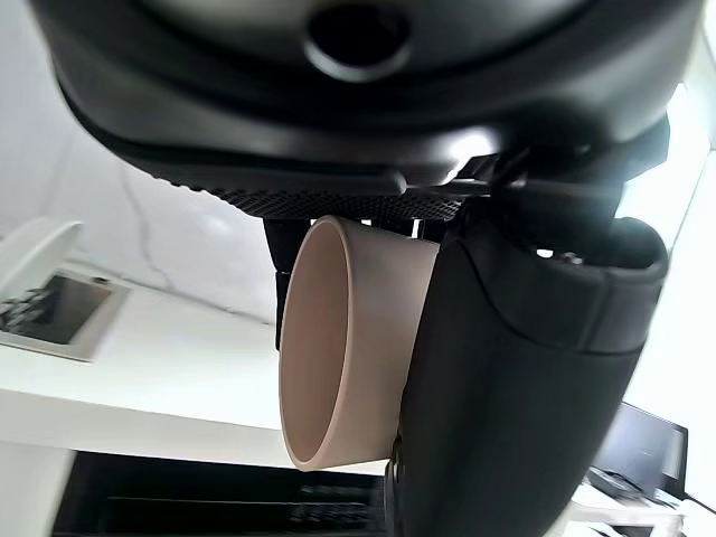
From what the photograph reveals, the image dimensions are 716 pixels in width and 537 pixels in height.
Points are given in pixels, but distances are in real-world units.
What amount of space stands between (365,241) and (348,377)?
0.127 ft

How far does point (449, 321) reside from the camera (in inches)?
2.84

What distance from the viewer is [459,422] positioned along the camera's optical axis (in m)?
0.072

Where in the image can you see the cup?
(347, 340)

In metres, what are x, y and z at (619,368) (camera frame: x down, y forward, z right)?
(0.016, 0.064, 0.046)

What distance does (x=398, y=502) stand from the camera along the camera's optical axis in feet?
0.300

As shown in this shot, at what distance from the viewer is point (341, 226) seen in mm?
101

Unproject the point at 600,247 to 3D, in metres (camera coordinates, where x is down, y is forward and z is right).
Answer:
(-0.007, 0.065, 0.043)

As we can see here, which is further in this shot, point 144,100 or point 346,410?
point 346,410

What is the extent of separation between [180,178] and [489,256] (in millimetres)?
61

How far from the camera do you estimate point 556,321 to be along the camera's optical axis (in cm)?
6.1

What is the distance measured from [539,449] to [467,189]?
0.057 meters

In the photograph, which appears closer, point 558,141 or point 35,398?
point 558,141

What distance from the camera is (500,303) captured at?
0.208 feet

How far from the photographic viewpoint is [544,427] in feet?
0.221

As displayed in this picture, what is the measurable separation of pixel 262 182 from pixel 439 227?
80 mm

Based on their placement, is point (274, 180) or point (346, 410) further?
point (346, 410)

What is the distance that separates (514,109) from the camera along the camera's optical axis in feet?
0.159
